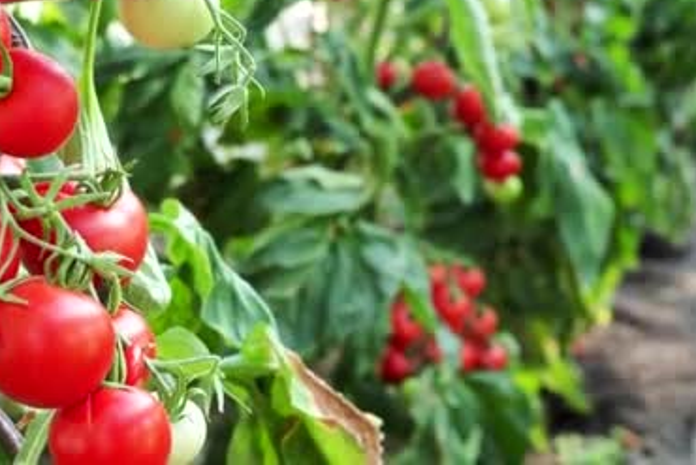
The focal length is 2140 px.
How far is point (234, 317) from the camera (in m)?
0.99
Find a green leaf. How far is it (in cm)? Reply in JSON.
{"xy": [576, 198], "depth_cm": 177.8}
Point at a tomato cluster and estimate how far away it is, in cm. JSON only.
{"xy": [465, 113], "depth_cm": 171.7}
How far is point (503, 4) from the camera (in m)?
1.66
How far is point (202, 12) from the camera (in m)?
0.73
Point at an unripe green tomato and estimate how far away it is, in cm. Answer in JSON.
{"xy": [170, 14], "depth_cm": 73.5}
